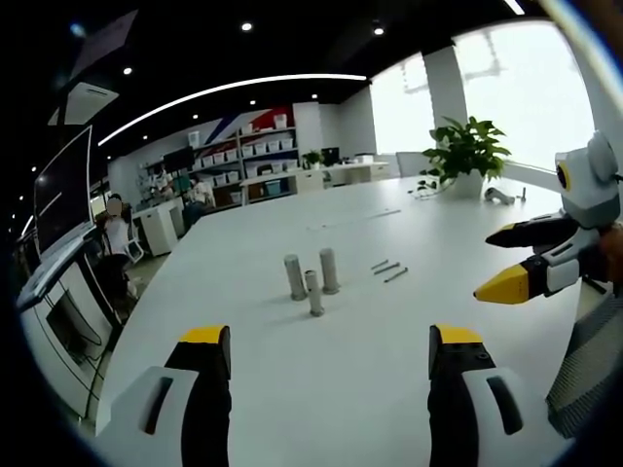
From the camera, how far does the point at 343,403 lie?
0.137m

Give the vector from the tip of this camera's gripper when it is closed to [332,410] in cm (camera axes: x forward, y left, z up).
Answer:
(1.5, -0.3, -8.8)

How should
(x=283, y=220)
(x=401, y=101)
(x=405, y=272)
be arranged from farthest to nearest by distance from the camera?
(x=401, y=101), (x=283, y=220), (x=405, y=272)

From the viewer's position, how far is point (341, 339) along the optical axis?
0.690ft

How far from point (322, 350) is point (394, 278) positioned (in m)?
0.163

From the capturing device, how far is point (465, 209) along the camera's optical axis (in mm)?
574

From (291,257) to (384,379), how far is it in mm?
189

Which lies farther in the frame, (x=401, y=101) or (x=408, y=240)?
(x=401, y=101)

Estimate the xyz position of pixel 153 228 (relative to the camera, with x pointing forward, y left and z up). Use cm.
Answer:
(239.9, 266.8, 15.9)

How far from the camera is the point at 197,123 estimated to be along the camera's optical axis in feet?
13.625

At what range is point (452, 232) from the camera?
430 mm

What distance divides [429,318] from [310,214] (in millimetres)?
542

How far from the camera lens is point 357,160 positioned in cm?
380.3

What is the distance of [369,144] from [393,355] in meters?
5.020

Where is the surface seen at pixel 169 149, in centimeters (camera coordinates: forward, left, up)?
(399.6, 414.1, 238.6)

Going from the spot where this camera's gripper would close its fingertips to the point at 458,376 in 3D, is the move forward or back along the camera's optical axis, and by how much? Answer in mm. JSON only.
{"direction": "back", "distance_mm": 61}

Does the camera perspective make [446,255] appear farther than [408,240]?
No

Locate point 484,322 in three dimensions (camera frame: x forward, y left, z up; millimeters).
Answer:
(180, -195, -103)

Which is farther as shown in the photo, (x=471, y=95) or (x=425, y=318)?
(x=471, y=95)

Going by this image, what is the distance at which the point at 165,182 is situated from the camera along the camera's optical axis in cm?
325.5

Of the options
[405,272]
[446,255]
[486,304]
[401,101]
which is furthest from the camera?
[401,101]

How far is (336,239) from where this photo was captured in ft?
1.544

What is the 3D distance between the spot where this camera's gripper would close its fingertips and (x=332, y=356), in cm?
9.8

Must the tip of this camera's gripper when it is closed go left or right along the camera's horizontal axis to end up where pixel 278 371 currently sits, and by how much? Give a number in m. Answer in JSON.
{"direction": "left", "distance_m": 0.050}

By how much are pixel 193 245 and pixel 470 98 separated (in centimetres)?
316.9

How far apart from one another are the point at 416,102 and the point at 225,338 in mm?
3945

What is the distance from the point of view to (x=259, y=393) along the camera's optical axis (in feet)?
0.487
